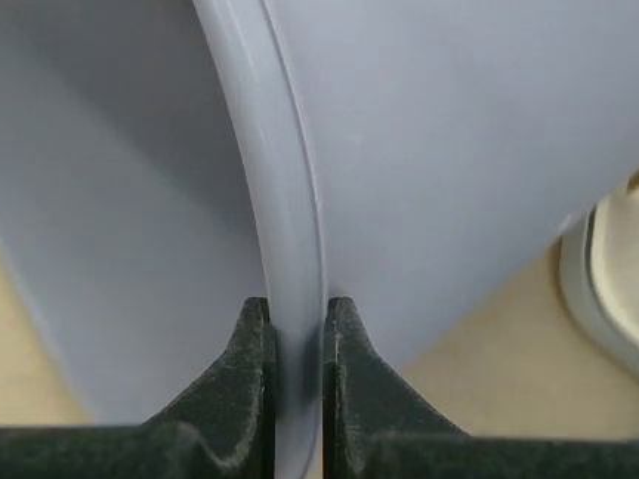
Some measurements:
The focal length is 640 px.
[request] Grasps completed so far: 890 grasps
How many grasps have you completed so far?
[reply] 890 grasps
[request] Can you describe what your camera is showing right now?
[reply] Two dark gripper fingers are at the curved rim of a smooth grey object, with a tan surface below and part of a pale, rounded-edged object at the right.
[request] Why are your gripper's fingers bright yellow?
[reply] They aren't yellow; they're dark, nearly black.
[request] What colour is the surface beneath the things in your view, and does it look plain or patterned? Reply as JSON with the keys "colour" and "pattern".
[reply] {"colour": "tan", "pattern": "plain"}
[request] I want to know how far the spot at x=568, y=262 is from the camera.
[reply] 0.432 meters
